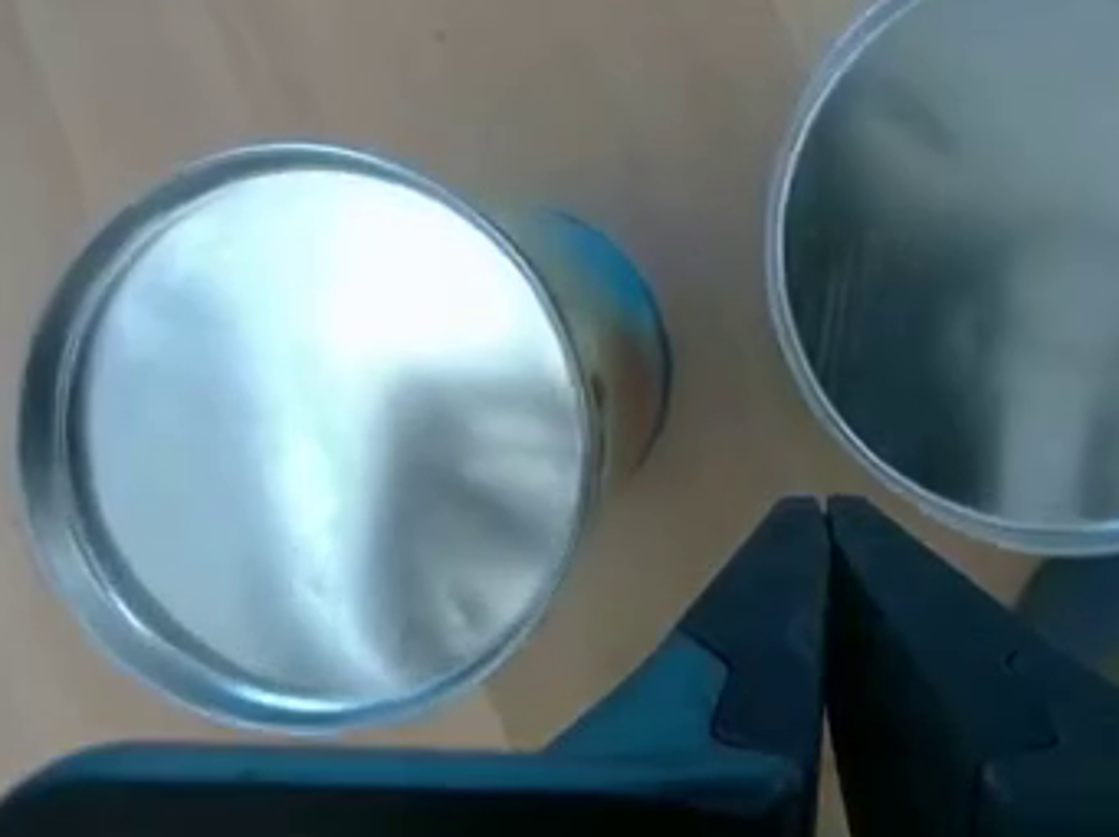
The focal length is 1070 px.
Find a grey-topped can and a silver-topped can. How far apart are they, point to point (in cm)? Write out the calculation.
Grey-topped can: at (1084, 198), depth ≈ 11.6 cm
Silver-topped can: at (349, 375), depth ≈ 12.3 cm
Gap across the image ≈ 8.5 cm
Depth gap = 12.3 - 11.6 = 0.7 cm
Total distance = √(gap across the image² + depth gap²) = √(8.5² + 0.7²) = 8.5 cm
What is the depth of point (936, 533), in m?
0.21
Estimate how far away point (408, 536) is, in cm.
12.4
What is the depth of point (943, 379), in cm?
11.8
